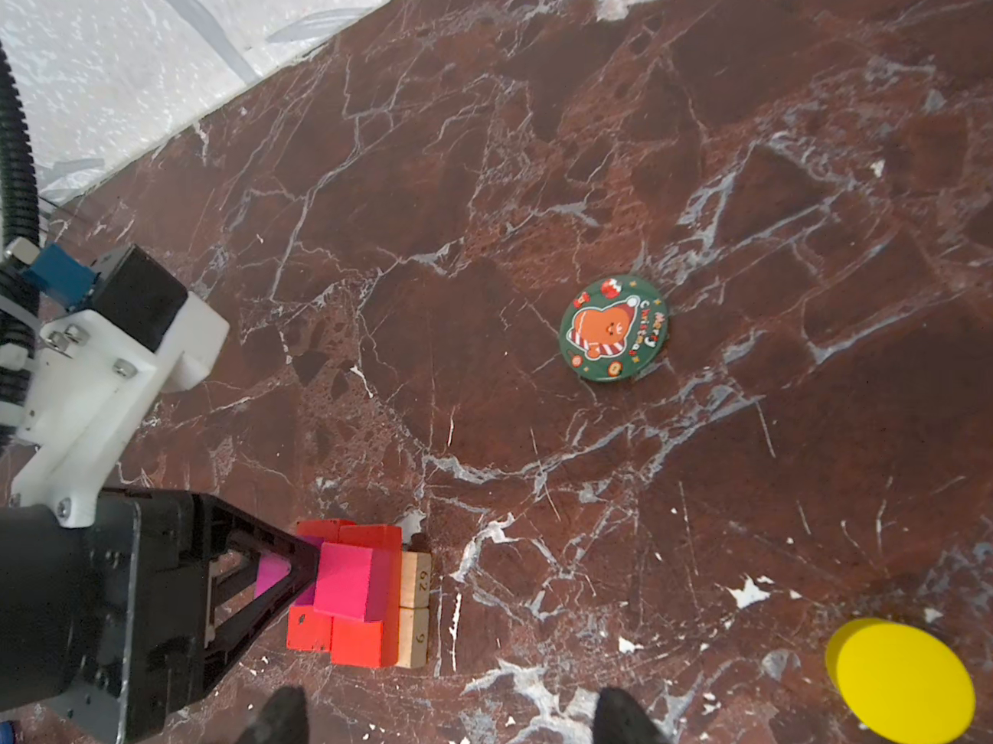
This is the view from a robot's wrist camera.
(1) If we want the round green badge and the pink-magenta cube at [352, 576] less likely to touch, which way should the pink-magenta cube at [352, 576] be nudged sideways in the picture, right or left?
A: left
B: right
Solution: A
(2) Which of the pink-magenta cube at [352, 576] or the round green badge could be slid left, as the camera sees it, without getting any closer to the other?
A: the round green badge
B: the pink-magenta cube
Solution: B
